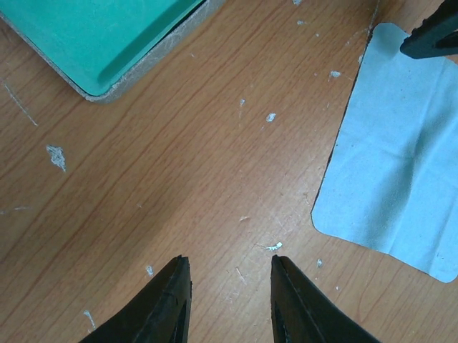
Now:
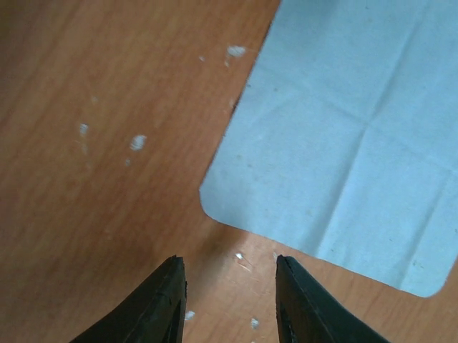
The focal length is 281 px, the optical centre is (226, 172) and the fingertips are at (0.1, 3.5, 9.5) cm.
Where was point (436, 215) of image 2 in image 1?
[451, 219]
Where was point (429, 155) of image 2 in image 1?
[444, 177]
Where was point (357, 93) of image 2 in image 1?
[401, 142]
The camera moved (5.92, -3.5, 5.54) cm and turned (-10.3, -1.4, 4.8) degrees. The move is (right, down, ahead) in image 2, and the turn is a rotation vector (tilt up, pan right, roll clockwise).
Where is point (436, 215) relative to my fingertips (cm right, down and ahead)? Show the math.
Match in image 1: (451, 219)
Lens distortion: small
Without the rotation = (451, 219) rotated by (10.3, 1.4, -4.8) degrees = (462, 149)
Shift in y = 149 - 215 = -66 px
Pixels from centre = 149 - 172 = -23 px
Depth = (focal length × move down - pixels from centre × move ahead) / shift = (281 × (-3.5) - (-23) × 5.54) / (-66) = (-983.5 - (-127.42)) / (-66) = -856.08 / (-66) = 13.0 cm
Right of the camera ≈ 9.9 cm
Down from the camera ≈ 2.0 cm
From the fingertips = (right, down, depth) - fingertips = (9.9, 2.0, 13.0) - (0.1, 3.5, 9.5) = (9.8, -1.5, 3.5) cm
Would the fingertips close on that exact spot? no
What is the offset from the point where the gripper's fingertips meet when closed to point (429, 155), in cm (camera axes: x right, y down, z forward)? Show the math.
Match in image 1: (444, 177)
Lens distortion: small
Without the rotation = (444, 177) rotated by (10.3, 1.4, -4.8) degrees = (457, 106)
Shift in y = 106 - 155 = -49 px
Pixels from centre = 106 - 172 = -66 px
Depth = (focal length × move down - pixels from centre × move ahead) / shift = (281 × (-3.5) - (-66) × 5.54) / (-49) = (-983.5 - (-365.64)) / (-49) = -617.86 / (-49) = 12.6 cm
Right of the camera = (x - centre x) × depth / focal length = (429 - 226) × 12.6 / 281 = 9.1 cm
Down from the camera = (y - centre y) × depth / focal length = (155 - 172) × 12.6 / 281 = -0.8 cm
From the fingertips = (right, down, depth) - fingertips = (9.1, -0.8, 12.6) - (0.1, 3.5, 9.5) = (9.0, -4.3, 3.1) cm
Would the fingertips close on that exact spot? no
